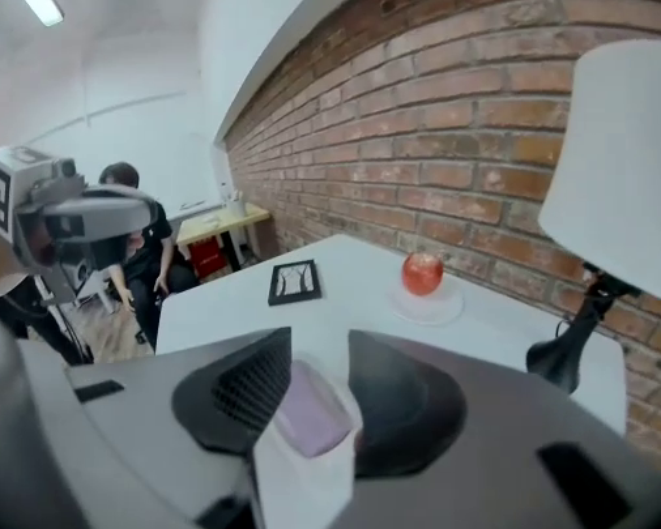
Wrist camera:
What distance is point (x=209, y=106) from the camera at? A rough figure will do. 1017 millimeters
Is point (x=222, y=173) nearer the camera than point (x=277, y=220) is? no
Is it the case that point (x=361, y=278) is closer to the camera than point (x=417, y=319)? no
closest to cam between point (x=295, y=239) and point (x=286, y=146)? point (x=286, y=146)
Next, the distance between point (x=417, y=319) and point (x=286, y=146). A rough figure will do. 772 millimeters
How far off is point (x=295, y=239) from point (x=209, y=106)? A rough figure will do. 1219 millimeters
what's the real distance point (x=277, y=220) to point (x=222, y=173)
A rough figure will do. 1415 millimeters
